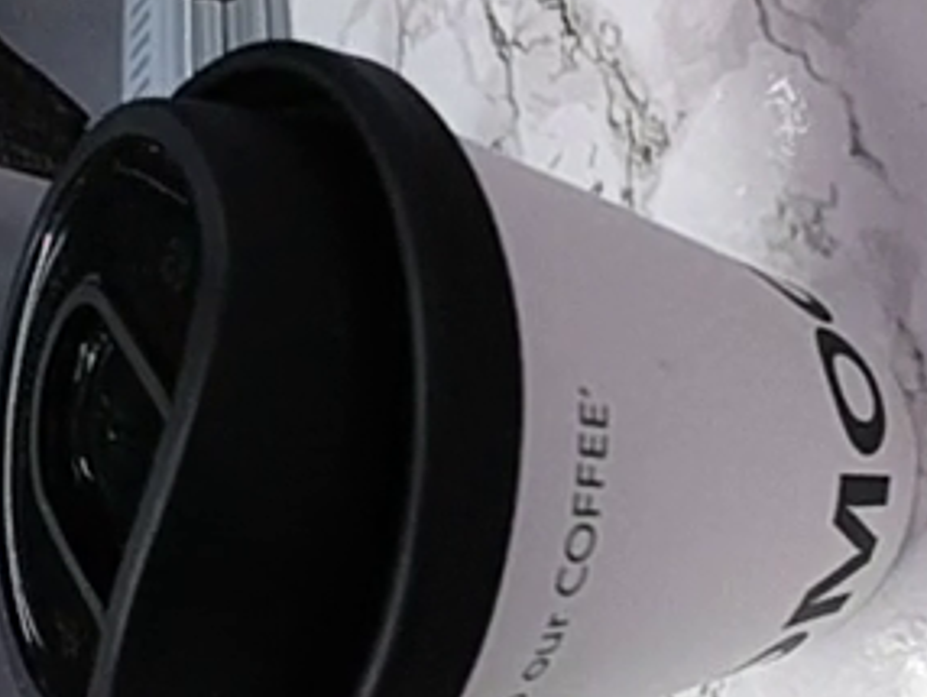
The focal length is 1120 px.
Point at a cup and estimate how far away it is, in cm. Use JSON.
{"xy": [406, 461], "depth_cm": 9.3}
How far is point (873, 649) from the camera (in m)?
0.167
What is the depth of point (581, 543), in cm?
10.3
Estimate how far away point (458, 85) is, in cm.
27.2
